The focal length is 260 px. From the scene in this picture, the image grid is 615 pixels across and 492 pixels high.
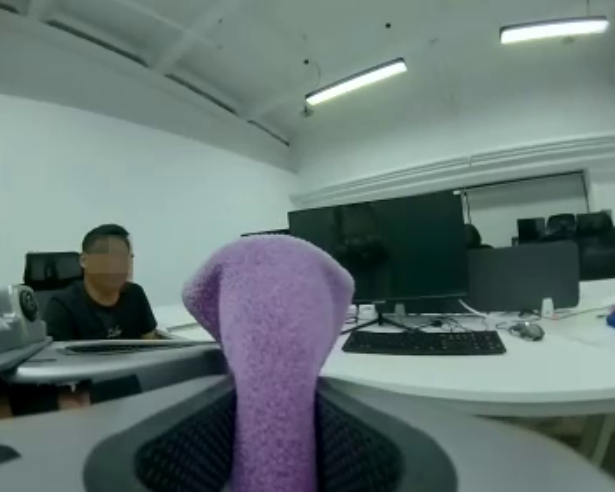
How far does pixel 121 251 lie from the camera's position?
2.816 ft

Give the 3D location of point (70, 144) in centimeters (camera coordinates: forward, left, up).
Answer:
(177.4, 213.2, 95.1)

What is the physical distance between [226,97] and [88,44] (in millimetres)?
2027

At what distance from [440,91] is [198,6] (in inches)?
128.84

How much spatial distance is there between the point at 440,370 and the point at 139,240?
8.689 ft

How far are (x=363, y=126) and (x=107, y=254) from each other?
413.3 centimetres

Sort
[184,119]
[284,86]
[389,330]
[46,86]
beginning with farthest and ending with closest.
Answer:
[284,86]
[184,119]
[46,86]
[389,330]

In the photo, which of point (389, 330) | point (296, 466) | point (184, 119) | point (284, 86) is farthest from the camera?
point (284, 86)

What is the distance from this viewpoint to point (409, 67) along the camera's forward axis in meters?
3.08

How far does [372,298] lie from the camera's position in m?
0.93

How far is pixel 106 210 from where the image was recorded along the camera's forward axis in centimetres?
204.0

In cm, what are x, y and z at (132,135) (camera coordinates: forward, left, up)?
(231.9, 182.7, 118.9)

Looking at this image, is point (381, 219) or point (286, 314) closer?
point (286, 314)

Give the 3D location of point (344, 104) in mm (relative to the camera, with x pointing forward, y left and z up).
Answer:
(3987, -629, 2271)

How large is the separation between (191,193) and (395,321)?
275.3 centimetres

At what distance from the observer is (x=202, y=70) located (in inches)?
116.24

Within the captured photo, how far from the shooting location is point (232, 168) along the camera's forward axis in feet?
11.63

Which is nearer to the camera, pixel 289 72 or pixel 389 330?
pixel 389 330

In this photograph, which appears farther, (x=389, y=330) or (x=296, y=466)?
(x=389, y=330)

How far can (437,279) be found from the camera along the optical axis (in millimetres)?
871

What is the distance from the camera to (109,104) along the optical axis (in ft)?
6.90

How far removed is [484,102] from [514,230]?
1.76m

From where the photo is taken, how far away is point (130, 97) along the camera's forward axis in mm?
2315
